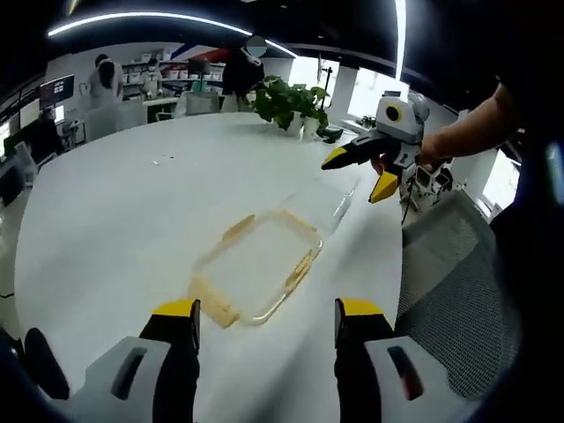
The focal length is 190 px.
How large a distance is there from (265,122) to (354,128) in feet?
9.618

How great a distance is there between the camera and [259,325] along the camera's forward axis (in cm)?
16.8

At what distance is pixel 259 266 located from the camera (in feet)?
0.756

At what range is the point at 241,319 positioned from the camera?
17.0 cm

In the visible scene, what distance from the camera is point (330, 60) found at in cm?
418.9

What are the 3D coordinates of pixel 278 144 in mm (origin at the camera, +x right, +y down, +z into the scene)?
(11, -259, 675)

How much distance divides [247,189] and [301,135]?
1.995 ft

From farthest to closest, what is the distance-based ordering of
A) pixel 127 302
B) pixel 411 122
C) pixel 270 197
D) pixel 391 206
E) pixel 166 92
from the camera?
pixel 166 92 > pixel 391 206 > pixel 270 197 > pixel 411 122 > pixel 127 302

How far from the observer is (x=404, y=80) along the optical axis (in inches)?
137.84

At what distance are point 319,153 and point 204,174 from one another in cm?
46.4

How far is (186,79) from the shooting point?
3.464 meters

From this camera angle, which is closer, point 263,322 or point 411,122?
point 263,322

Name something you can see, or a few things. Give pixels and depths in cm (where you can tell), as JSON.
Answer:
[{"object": "white tabletop", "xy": [122, 220], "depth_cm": 23.2}, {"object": "monitors", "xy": [55, 90]}]

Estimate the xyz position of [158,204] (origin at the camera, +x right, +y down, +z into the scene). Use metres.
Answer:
(-0.208, -0.017, 0.284)

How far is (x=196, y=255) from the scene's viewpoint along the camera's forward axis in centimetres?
22.3

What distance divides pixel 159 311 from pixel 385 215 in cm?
47.7

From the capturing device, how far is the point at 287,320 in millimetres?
178

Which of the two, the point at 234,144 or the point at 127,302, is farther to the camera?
the point at 234,144
